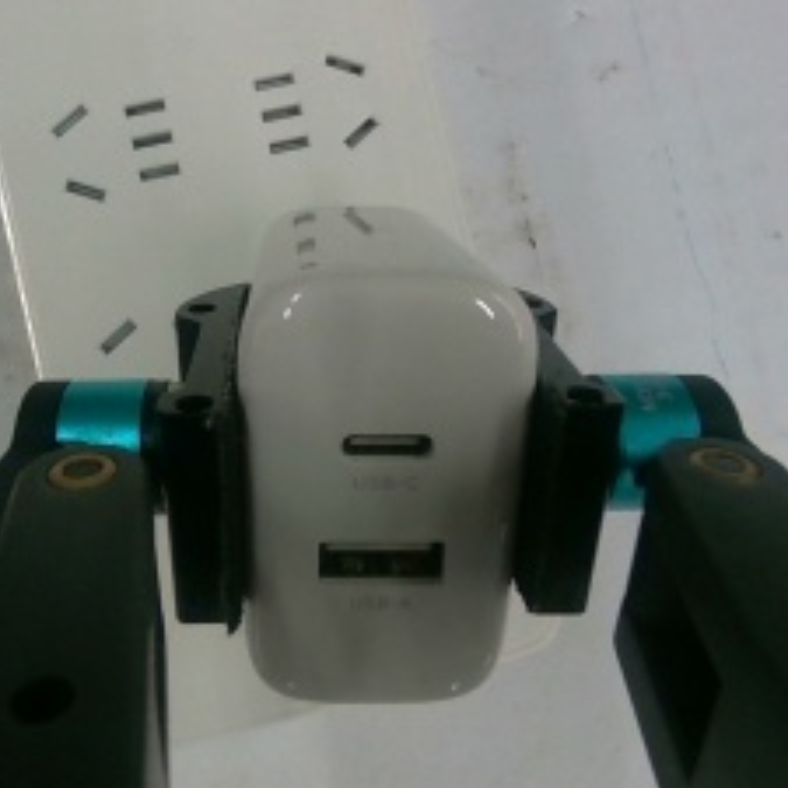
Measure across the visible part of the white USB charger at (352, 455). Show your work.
Real span ≈ 3.1 cm
Edge pixels: (250, 455), (523, 455)
Span in the image = 523 - 250 = 273 px
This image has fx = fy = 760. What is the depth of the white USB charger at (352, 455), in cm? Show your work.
Depth = focal length * real span / span in the image = 760 * 3.1 / 273 = 8.6 cm
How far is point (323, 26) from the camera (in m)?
0.148
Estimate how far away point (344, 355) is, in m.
0.082
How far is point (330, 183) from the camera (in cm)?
14.6
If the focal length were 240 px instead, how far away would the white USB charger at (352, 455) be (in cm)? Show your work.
Depth = focal length * real span / span in the image = 240 * 3.1 / 273 = 2.7 cm
